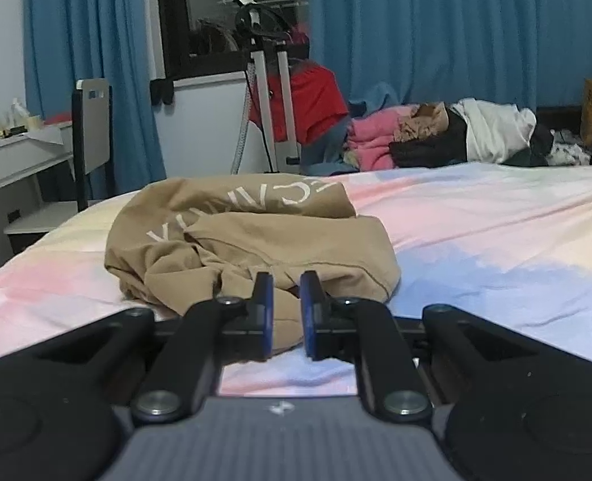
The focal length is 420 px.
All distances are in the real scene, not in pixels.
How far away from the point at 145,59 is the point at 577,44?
2.138m

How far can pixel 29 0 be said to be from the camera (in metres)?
1.681

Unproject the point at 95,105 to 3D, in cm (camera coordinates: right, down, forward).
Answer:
(-80.5, -52.1, 149.5)

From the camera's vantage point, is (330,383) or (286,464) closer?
(286,464)

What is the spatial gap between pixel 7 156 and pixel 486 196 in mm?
1607

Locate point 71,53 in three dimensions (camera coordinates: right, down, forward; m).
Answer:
(-1.184, -0.949, 1.834)

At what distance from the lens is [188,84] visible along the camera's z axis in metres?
1.912

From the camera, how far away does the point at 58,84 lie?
6.112ft

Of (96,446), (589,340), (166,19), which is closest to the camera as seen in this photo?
(96,446)

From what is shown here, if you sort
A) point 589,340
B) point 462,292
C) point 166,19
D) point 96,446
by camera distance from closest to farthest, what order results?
point 96,446, point 589,340, point 462,292, point 166,19

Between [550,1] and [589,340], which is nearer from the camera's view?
[589,340]

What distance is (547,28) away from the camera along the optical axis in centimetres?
155.8

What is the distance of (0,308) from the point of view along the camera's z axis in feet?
1.485

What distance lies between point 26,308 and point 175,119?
5.537 ft

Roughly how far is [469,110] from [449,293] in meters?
1.169

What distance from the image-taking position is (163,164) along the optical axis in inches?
79.90

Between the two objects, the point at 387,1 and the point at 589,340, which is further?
the point at 387,1

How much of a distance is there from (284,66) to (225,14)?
0.761 meters

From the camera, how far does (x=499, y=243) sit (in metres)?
0.517

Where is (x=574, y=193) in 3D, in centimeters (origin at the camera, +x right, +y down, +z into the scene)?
(48.7, -6.5, 61.9)

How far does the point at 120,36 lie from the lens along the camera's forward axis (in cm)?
173.1

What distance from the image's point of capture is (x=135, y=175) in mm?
1971

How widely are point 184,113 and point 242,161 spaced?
383 mm
